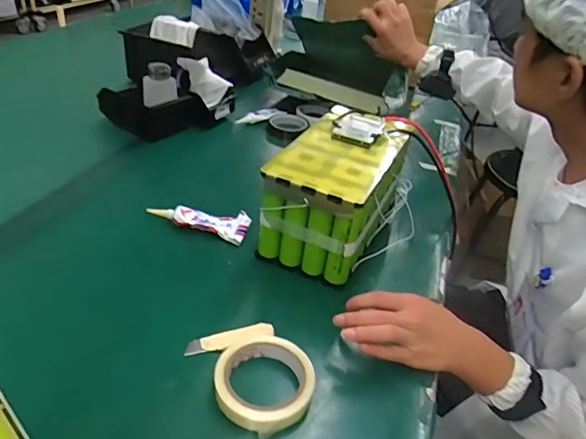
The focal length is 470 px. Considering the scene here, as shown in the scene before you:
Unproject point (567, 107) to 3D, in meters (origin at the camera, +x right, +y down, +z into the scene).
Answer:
(0.300, -0.123, 0.516)

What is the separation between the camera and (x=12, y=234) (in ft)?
2.360

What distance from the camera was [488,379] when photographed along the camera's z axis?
1.770 feet

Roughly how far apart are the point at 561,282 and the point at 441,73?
501 millimetres

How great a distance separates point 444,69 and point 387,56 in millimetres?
117

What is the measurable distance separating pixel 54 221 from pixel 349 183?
48.2cm

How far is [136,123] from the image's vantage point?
35.95 inches

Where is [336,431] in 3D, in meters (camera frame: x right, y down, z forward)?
(0.042, 0.210, 0.465)

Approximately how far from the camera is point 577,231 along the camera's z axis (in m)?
0.542

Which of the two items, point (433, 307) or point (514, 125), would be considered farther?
point (514, 125)

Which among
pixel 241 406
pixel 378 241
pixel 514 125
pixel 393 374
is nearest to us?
pixel 241 406

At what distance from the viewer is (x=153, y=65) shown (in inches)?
34.52

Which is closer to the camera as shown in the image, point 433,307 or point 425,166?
point 433,307

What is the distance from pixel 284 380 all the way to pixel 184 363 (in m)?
0.111

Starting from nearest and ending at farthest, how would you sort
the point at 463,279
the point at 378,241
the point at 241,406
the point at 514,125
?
the point at 241,406, the point at 378,241, the point at 514,125, the point at 463,279

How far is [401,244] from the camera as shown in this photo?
0.721 meters

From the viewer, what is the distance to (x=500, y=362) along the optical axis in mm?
546

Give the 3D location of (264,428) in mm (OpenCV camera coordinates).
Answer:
(-27, 201, 452)

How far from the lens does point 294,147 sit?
2.084 ft

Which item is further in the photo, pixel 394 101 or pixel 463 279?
pixel 463 279

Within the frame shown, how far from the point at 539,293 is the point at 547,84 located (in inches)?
10.02

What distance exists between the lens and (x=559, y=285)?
567 millimetres

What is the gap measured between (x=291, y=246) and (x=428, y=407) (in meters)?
0.259
